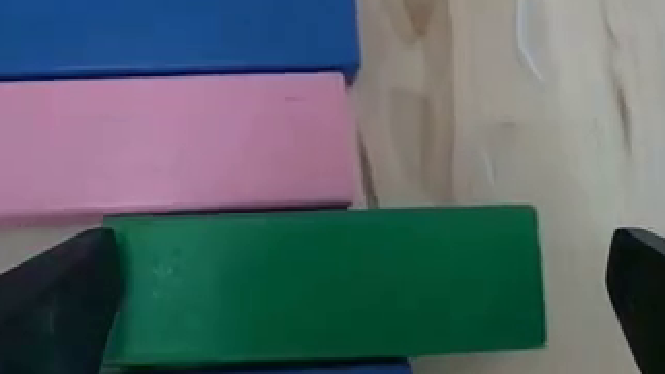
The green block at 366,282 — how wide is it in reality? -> 2.4 centimeters
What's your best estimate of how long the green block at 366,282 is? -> 7.0 centimeters
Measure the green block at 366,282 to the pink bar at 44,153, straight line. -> 5.8 centimeters
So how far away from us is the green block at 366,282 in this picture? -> 11.3 centimeters
